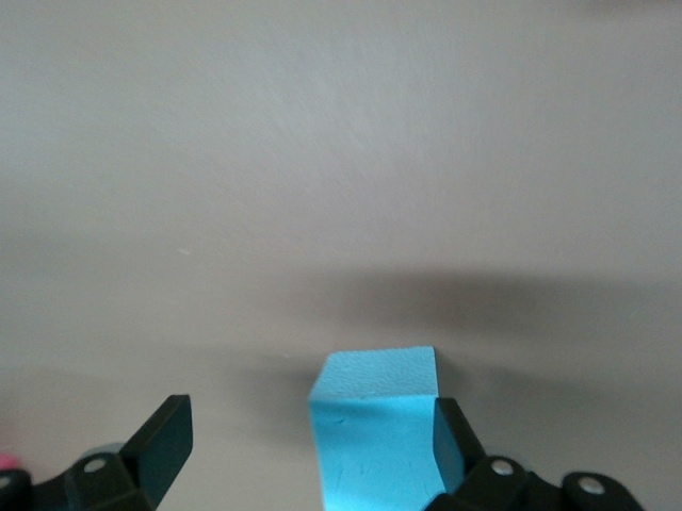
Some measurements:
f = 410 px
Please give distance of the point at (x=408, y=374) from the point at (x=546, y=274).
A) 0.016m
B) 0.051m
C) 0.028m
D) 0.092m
D
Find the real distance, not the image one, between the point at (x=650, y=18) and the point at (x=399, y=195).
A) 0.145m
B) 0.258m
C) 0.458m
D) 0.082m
A
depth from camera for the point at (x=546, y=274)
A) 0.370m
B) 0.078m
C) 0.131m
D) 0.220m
D
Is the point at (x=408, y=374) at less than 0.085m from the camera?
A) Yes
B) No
B
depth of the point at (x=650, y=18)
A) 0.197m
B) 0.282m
A
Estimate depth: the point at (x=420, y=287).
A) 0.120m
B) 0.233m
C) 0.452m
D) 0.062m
B
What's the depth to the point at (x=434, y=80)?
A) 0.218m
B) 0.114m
A
